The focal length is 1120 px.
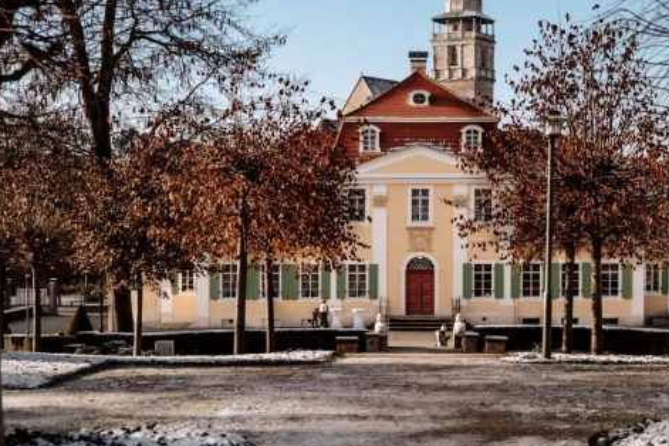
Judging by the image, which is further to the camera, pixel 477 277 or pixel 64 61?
pixel 477 277

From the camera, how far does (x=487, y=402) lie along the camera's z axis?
14.4 metres

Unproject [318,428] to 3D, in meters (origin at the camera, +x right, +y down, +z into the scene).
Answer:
(-0.17, 2.28, 12.37)

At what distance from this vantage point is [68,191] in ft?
89.7

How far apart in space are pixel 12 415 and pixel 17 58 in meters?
4.84

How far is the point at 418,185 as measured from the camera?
4288cm

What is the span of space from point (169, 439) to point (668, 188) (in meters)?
19.7

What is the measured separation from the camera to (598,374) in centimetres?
1805

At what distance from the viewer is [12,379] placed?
17.1 m

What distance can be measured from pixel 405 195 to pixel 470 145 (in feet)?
10.3

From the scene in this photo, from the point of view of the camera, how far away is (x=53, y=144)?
12.1 m

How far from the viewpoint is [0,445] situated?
9.81 metres

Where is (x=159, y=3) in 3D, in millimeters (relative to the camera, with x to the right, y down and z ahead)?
(-1576, -1987, 10396)

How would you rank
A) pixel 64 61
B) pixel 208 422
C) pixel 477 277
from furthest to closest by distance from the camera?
pixel 477 277, pixel 208 422, pixel 64 61

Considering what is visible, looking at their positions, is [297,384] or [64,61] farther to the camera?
[297,384]

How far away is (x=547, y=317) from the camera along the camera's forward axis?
22190 millimetres

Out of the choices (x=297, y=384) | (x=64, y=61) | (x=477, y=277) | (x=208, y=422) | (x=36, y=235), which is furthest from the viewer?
(x=477, y=277)

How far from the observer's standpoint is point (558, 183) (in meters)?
26.3

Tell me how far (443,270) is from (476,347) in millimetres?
13643

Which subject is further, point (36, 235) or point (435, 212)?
point (435, 212)

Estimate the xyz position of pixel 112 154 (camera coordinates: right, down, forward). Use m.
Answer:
(-5.75, -1.78, 29.76)

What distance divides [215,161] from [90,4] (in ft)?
52.4

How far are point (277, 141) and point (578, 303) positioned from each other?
20345 mm
